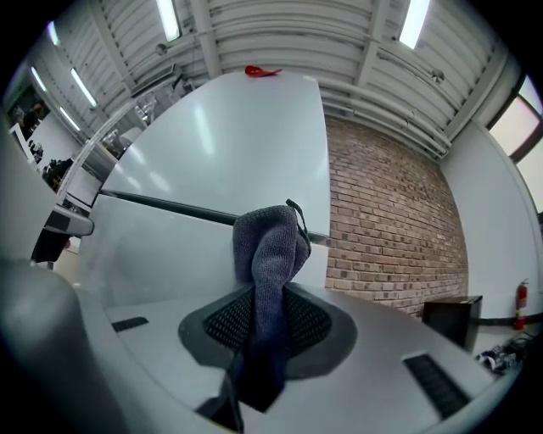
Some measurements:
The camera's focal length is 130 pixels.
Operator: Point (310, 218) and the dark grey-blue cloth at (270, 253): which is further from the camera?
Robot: Point (310, 218).
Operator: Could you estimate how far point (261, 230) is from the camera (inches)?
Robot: 4.4in.
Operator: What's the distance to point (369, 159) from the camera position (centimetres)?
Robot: 100.1cm.
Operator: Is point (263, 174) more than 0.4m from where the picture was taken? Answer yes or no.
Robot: No.
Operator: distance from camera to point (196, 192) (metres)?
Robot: 0.152m.
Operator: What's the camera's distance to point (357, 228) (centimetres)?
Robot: 75.5cm.
